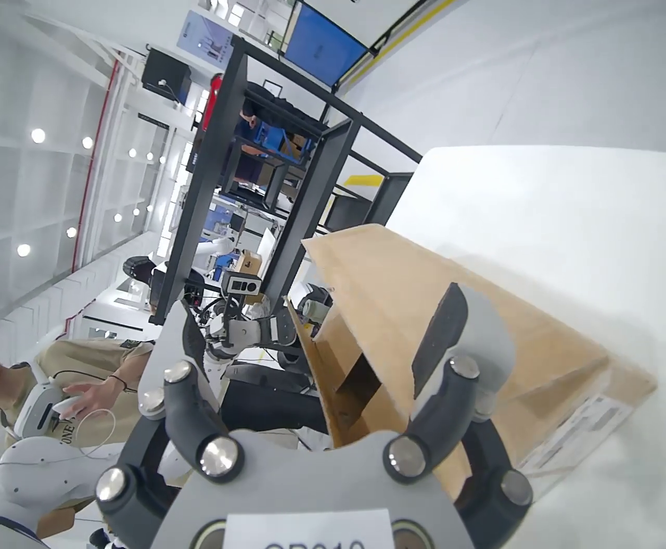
- depth of the spot at x=192, y=36
A rough figure will do. Reply in plain English.
- Roughly 2.7 m.
- Depth of the spot at x=248, y=341 from the viewer? A rough figure will do. Reply in plain English.
- Around 0.4 m.
- Note to self: check how much farther the spot at x=345, y=224 is from the camera than the spot at x=499, y=177. A rough figure will do. Reply in plain English.
- 1.4 m behind.
- How far back is the spot at x=515, y=30 relative to the spot at x=476, y=457, as seen by the camera? A rough figure will do. Reply in plain English.
- My estimate is 1.2 m.
- The spot at x=100, y=166 — depth? A rough figure will do. Reply in plain English.
- The camera is 4.1 m from the spot at x=100, y=166.
- Estimate the distance that separates the spot at x=248, y=341 and the spot at x=345, y=224. A rough figure will do. Reply in plain English.
- roughly 1.4 m
